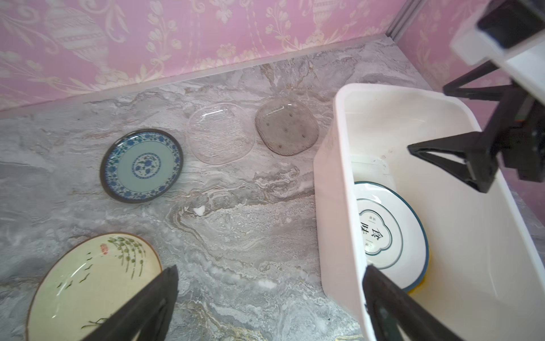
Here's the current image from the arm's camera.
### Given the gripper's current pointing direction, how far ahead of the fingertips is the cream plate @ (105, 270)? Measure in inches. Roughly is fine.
6 inches

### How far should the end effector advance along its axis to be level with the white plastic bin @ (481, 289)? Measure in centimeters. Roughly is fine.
10 centimeters

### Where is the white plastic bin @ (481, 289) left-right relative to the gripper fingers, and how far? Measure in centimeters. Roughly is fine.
right: 30 centimeters

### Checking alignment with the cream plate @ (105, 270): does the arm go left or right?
left

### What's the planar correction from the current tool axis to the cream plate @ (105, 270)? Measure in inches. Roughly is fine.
left: 11 inches, down: 8 inches

